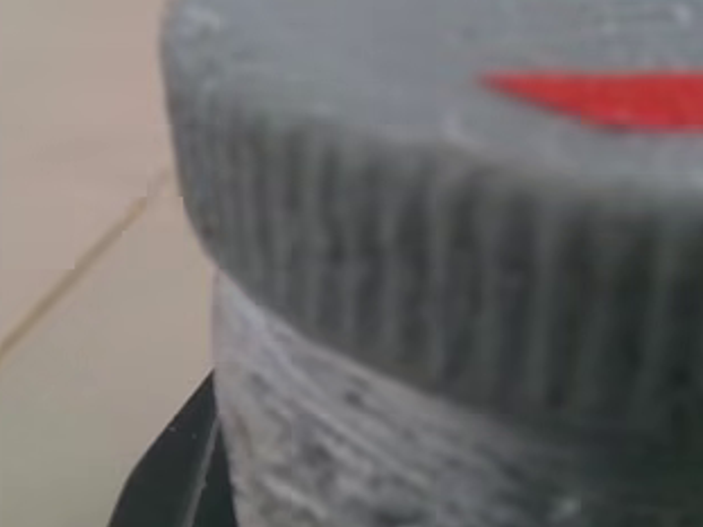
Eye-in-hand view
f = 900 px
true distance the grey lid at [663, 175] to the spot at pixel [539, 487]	21 millimetres
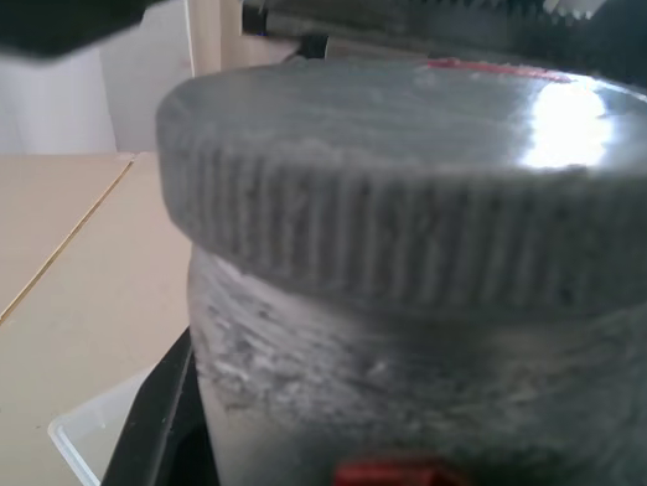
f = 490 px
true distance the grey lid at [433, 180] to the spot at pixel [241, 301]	28 millimetres
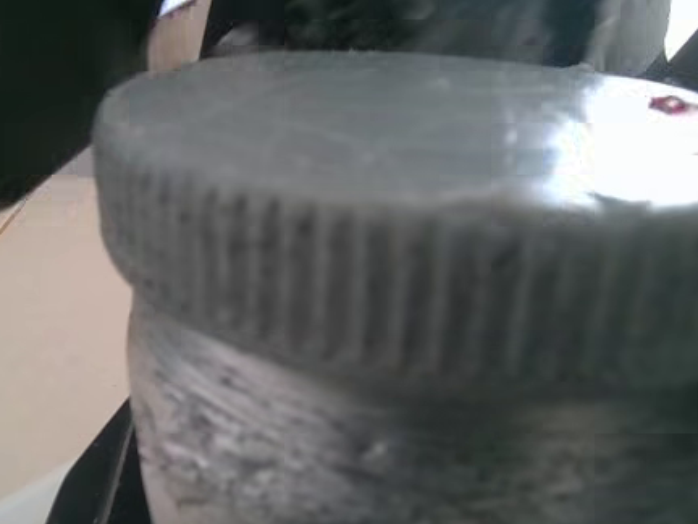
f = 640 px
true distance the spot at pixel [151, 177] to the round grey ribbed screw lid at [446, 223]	26 millimetres
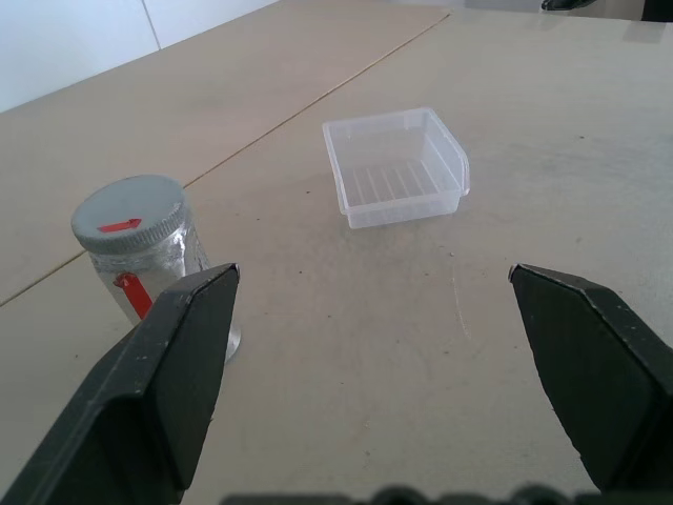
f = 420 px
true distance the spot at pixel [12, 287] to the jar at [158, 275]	196 millimetres
